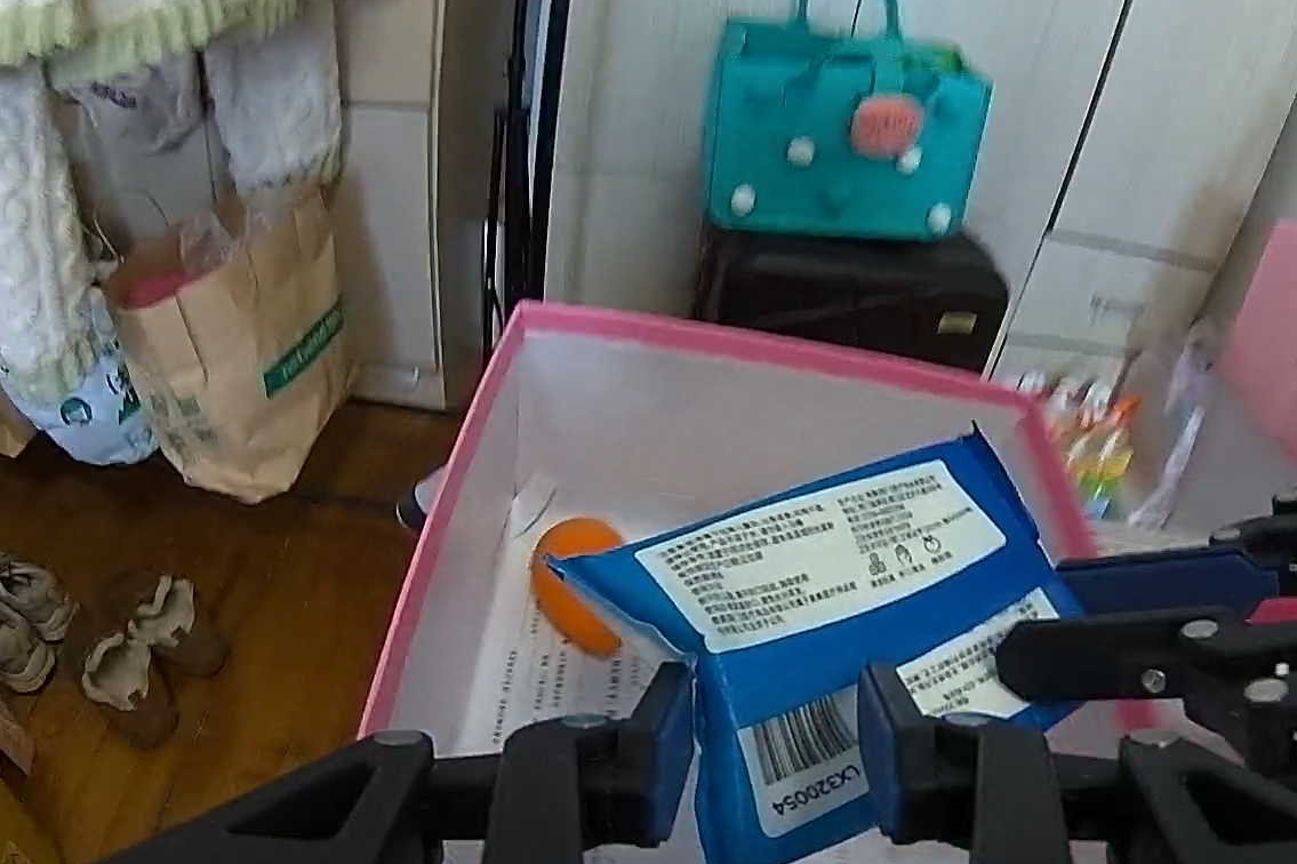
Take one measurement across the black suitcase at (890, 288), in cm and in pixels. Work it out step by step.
Real size: about 35.9 cm
Edge pixels: (701, 252), (1005, 310)
Size in pixels = sqrt((1005 - 701)^2 + (310 - 252)^2) = 309 px
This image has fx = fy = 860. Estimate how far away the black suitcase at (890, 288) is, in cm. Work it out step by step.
Distance from the camera = focal length * real size / size in pixels = 860 * 35.9 / 309 = 99.9 cm
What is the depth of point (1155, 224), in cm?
114.8
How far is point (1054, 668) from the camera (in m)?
0.166
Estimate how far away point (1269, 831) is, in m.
0.074
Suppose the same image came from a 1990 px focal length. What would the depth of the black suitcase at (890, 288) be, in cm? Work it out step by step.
Distance from the camera = focal length * real size / size in pixels = 1990 * 35.9 / 309 = 231.2 cm
